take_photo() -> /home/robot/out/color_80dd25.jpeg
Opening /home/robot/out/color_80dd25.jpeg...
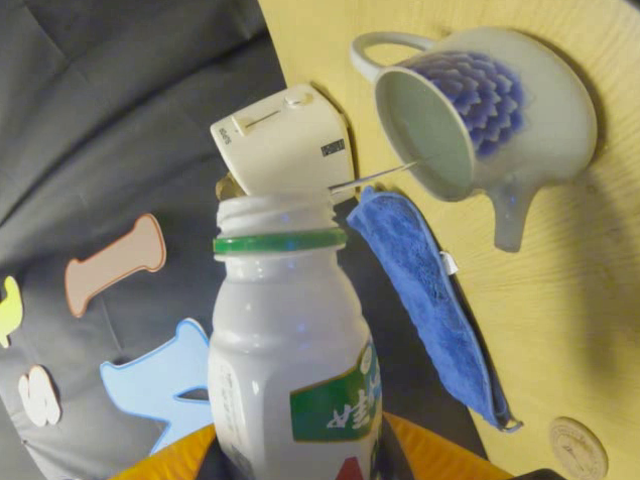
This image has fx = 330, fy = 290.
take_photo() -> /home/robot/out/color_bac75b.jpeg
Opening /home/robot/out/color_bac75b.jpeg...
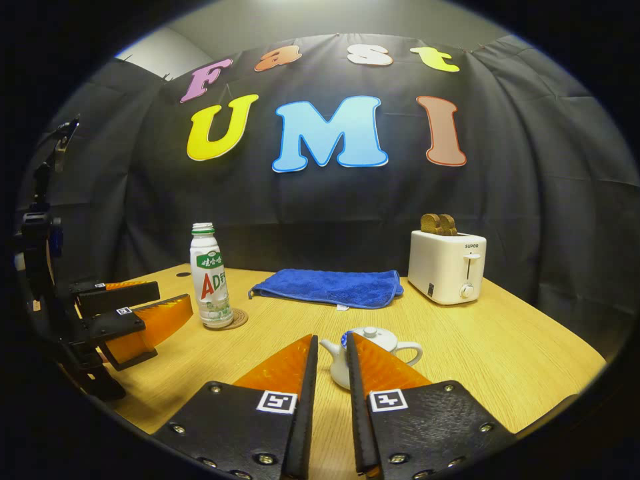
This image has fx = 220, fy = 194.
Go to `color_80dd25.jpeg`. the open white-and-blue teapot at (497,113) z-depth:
82mm
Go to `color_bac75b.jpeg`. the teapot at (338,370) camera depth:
190mm
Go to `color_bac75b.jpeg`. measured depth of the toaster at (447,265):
387mm
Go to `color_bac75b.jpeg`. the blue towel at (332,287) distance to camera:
490mm
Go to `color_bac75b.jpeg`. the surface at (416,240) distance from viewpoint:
542mm
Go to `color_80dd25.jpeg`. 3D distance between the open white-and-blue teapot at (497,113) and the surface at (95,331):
834mm
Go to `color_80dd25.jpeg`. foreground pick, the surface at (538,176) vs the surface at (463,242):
the surface at (538,176)
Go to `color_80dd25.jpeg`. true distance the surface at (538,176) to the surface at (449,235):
223mm
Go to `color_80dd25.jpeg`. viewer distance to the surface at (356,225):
556mm
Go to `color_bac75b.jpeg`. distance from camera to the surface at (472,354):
207mm
